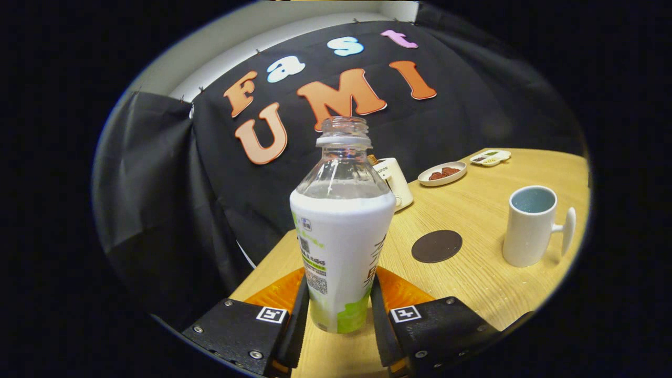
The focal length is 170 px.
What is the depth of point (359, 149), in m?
0.09
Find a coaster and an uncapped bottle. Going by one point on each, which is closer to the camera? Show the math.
Coaster: at (437, 246), depth ≈ 22.7 cm
Uncapped bottle: at (342, 231), depth ≈ 7.7 cm
Compare the depths: 7.7 < 22.7
Closer to the camera: uncapped bottle
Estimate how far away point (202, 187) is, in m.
0.75
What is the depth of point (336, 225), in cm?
7.5
